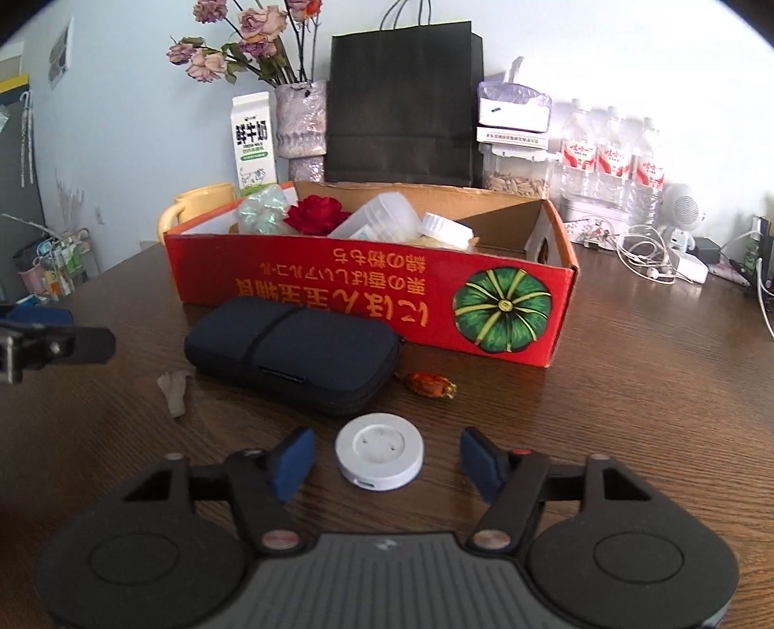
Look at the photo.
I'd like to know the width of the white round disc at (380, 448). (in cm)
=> 4 cm
